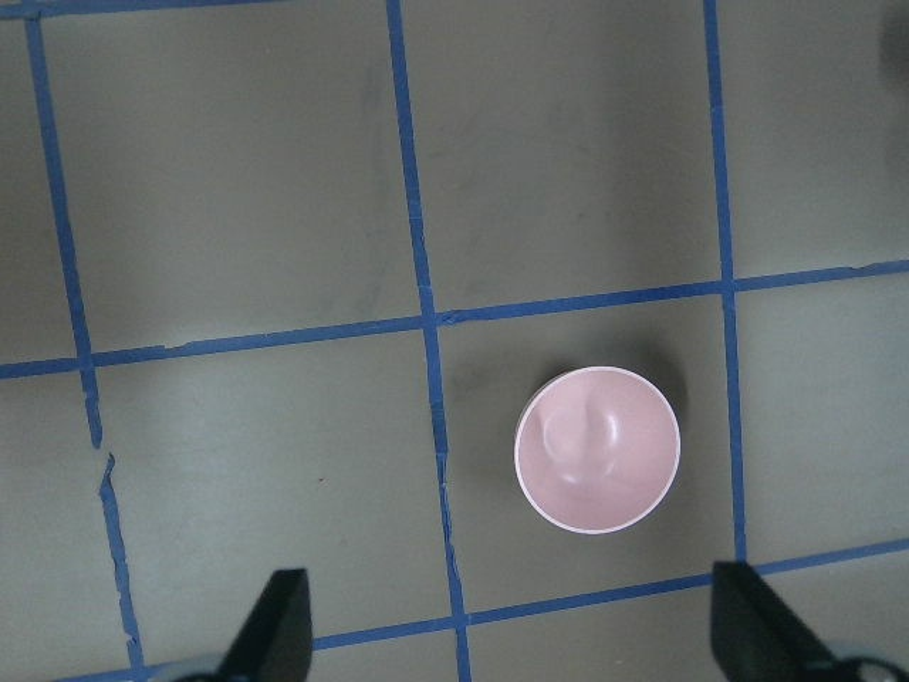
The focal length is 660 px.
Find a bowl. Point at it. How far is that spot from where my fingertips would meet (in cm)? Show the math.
Where the fingertips would meet: at (506, 580), depth ≈ 16.0 cm
Bowl: at (597, 449), depth ≈ 51.1 cm
Ahead = object depth - fingertip depth = 51.1 - 16.0 = 35.1 cm
Right of the fingertips ≈ 9.7 cm
Down from the fingertips ≈ 2.5 cm
Straight-line distance = √(ahead² + right² + down²) = √(35.1² + 9.7² + 2.5²) = 36.5 cm
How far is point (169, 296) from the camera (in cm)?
46.5
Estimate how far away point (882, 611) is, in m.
0.559
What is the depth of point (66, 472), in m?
0.468
